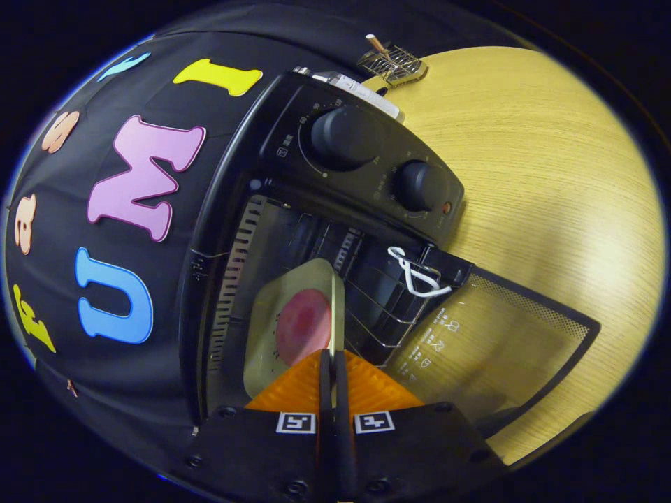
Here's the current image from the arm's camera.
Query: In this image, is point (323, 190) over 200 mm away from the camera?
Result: No.
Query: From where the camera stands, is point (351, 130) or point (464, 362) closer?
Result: Point (351, 130).
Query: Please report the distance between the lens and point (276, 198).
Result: 103 mm.
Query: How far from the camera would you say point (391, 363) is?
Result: 213 mm.
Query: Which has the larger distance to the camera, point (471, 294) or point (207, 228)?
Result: Point (471, 294).
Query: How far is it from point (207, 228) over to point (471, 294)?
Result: 203 mm.
